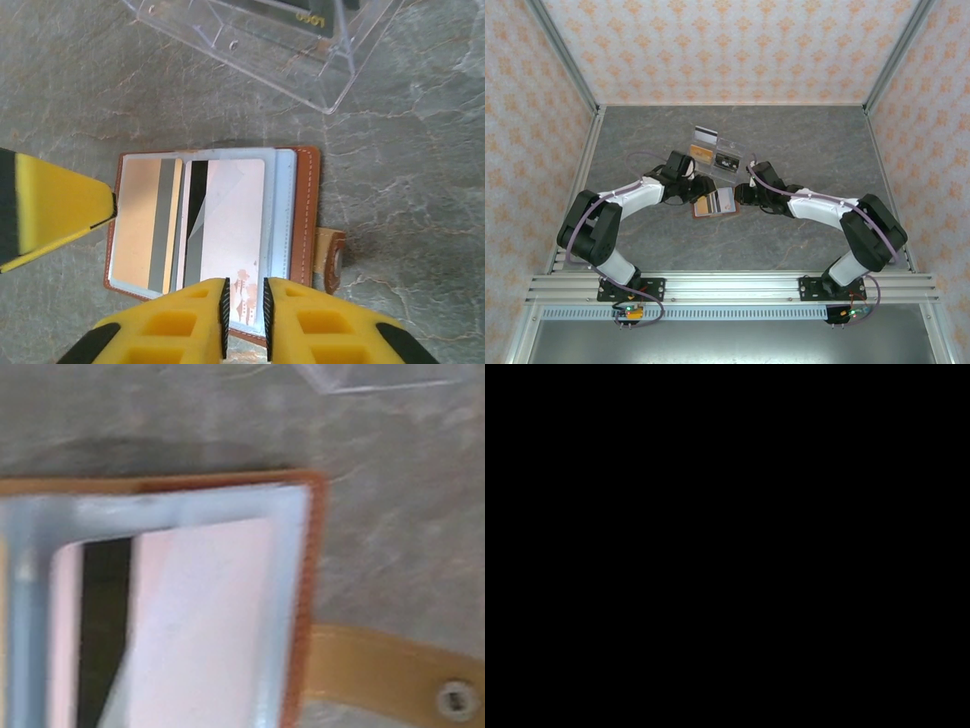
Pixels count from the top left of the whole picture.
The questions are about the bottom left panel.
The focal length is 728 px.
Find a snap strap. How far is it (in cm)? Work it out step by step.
Pixel: (411, 679)
Endpoints: (400, 721), (420, 643)
Size in the image = sqrt((420 - 400)^2 + (721 - 643)^2) = 81 px
Real size ≈ 2.1 cm
Distance from the camera = focal length * real size / size in the image = 728 * 2.1 / 81 = 18.9 cm
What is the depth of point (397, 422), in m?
0.195
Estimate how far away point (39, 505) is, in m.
0.122
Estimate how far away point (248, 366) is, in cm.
15.5
